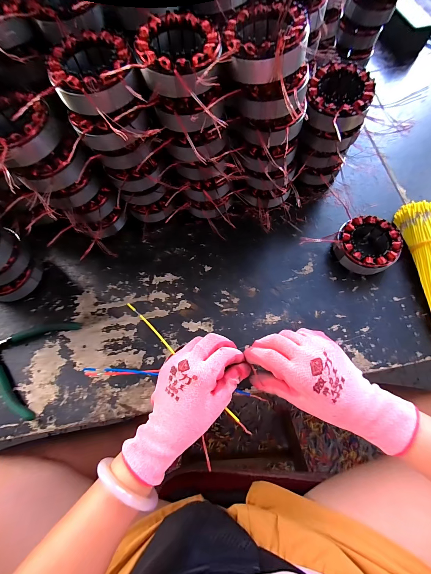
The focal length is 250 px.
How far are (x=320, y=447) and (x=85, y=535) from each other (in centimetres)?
77.8

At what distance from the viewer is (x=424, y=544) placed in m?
0.311

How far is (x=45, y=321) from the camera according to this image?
15.15 inches

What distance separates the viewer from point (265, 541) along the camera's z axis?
0.310 metres

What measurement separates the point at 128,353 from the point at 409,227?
463 millimetres

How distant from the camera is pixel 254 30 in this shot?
0.890 ft

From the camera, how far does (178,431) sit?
24.6 centimetres

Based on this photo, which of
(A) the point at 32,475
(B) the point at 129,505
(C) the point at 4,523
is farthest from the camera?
(A) the point at 32,475

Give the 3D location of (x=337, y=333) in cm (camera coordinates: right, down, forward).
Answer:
(17.6, 6.7, 35.8)

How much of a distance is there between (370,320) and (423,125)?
437 millimetres

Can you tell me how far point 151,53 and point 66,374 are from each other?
39.6 cm

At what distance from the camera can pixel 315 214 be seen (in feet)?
1.418

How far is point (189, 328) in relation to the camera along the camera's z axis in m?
0.370

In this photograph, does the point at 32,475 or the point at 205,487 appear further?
the point at 205,487

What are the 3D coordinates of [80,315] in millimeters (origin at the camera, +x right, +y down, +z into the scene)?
(-208, 44, 386)

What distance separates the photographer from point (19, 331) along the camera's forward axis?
38.1 cm

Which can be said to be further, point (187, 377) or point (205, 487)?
point (205, 487)

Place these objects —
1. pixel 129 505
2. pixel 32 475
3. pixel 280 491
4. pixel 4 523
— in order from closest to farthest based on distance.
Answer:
pixel 129 505 < pixel 4 523 < pixel 32 475 < pixel 280 491

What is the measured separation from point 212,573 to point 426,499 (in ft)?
0.907

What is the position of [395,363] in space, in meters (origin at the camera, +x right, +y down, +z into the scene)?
(0.244, 0.104, 0.339)

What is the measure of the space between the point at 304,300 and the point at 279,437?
63.0 cm

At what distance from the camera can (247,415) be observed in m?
0.831
